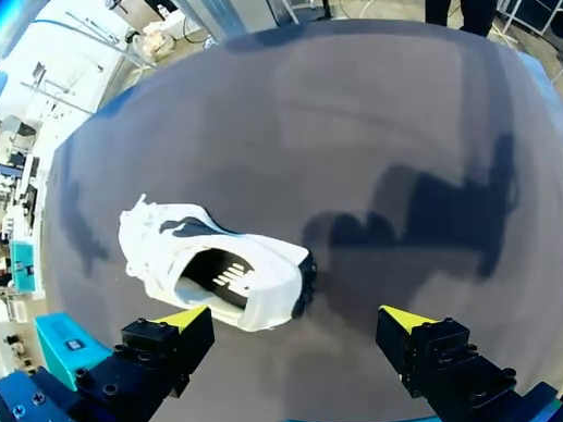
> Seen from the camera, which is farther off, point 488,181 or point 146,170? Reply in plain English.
Depth comparison of point 488,181 and point 146,170: the farther is point 146,170.
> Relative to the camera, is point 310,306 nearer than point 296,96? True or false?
true
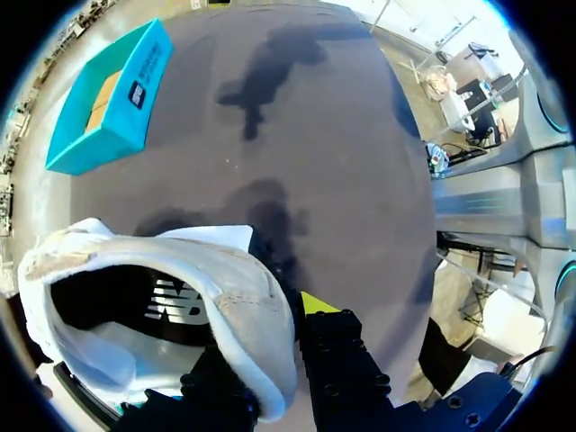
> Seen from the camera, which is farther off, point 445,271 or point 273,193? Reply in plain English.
Depth comparison of point 445,271 and point 273,193: the farther is point 445,271.
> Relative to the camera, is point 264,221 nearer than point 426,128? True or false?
true
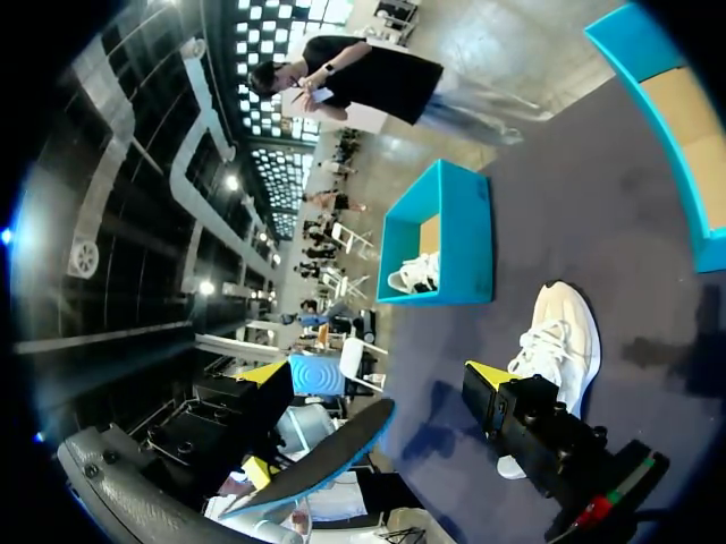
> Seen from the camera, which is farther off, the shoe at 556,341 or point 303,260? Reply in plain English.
Depth comparison of the shoe at 556,341 and point 303,260: the farther is point 303,260.
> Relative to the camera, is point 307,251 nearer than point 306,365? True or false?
false
